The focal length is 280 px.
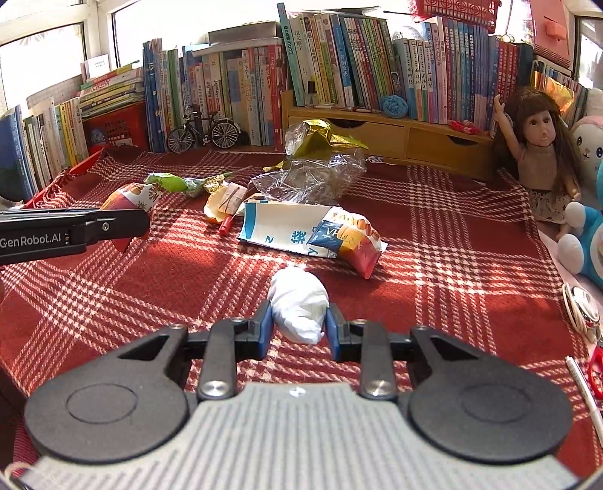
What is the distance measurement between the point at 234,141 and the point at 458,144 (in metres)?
0.496

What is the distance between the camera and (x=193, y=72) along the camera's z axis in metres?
0.536

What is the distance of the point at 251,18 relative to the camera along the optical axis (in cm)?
57.2

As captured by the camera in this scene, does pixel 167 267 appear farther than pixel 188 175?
No

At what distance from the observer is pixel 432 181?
0.454 m

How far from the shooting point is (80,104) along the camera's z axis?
564mm

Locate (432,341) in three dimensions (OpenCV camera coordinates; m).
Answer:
(0.043, 0.033, 0.079)

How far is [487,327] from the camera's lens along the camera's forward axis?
222 mm

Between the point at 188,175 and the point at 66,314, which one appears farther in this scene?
the point at 188,175

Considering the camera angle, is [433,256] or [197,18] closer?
[433,256]

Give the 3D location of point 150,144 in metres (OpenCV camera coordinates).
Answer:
(-0.387, -0.249, 0.635)

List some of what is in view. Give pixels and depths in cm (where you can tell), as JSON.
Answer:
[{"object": "doll", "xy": [542, 151]}, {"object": "green wrapper", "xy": [173, 183], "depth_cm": 37.5}, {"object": "blue-and-orange snack packet", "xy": [349, 242], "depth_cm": 27.9}, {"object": "crumpled white tissue wad", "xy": [300, 307], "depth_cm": 12.9}, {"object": "toy bicycle", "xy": [203, 130], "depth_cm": 61.2}, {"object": "small gold candy wrapper", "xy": [213, 186], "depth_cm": 40.1}]

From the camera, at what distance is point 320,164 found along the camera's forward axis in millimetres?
353

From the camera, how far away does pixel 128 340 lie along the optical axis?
0.222 metres

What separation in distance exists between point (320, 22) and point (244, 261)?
511 mm

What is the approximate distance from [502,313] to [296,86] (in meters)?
0.551

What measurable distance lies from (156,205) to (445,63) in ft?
1.952

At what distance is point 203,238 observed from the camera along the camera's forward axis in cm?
33.7
